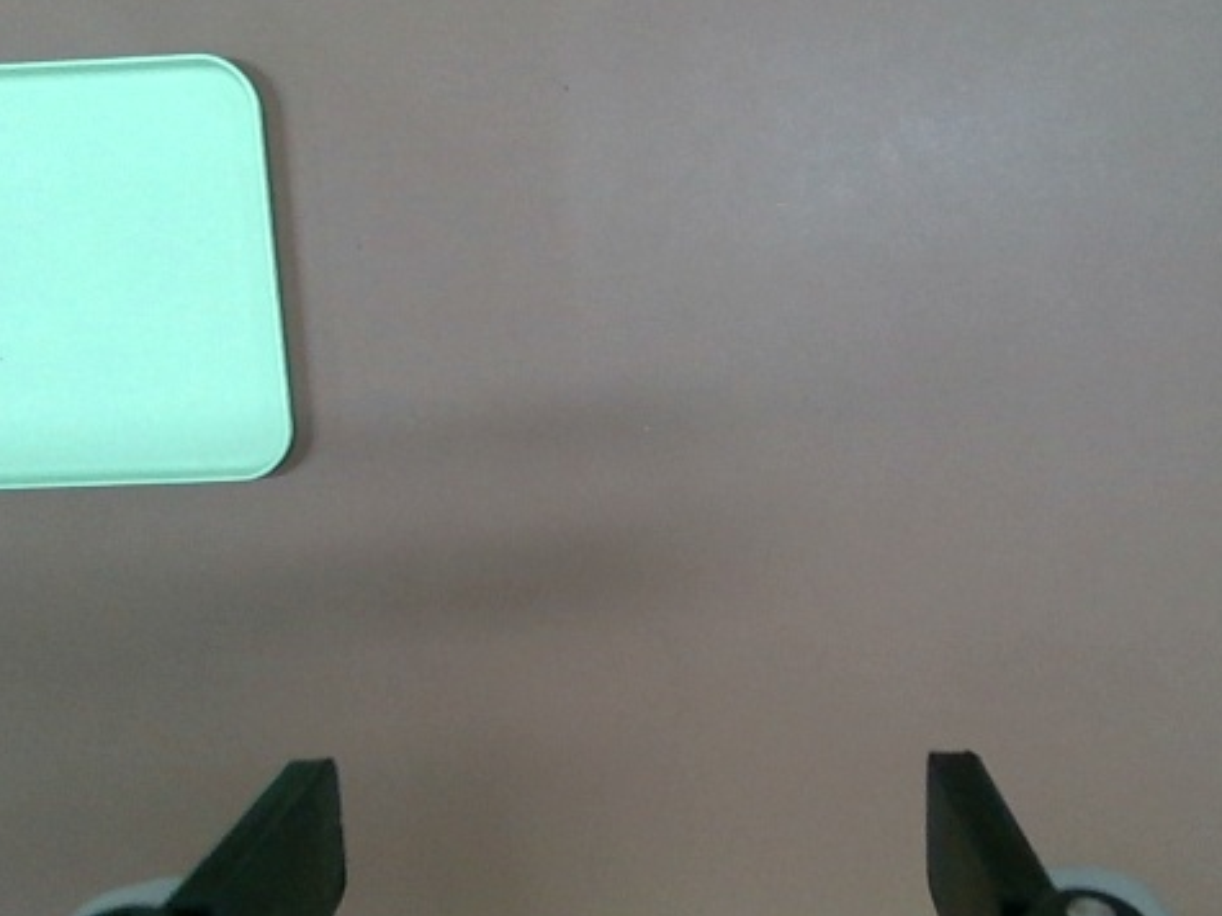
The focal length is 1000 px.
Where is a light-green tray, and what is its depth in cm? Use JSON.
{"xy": [81, 315], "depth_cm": 63.4}
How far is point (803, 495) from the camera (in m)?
0.642
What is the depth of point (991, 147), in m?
0.608
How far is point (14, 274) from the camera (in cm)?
62.9
